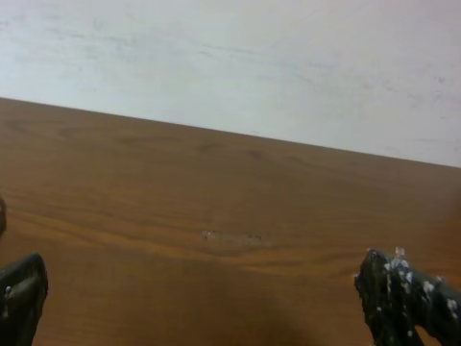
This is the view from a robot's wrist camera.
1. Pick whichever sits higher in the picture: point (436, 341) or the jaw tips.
The jaw tips.
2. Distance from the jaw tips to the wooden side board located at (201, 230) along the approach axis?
23.4 centimetres.
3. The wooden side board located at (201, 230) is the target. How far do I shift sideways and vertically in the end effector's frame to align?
0.3 centimetres right, 14.4 centimetres down.
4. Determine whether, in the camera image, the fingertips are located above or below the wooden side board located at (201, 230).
Below.
